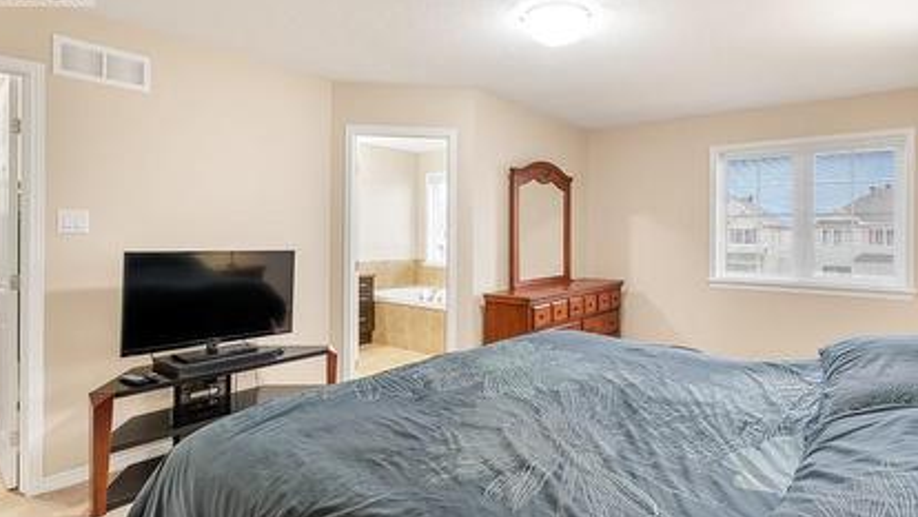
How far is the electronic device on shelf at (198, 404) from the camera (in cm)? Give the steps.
Endpoints: (172, 407), (231, 393)
Physical size ≈ 31.7 cm
Size in pixels = √((231 - 172)² + (407 - 393)²) = 61 px
Focal length ≈ 560 px
Distance from the camera = focal length × physical size / size in pixels = 560 × 31.7 / 61 = 291.0 cm
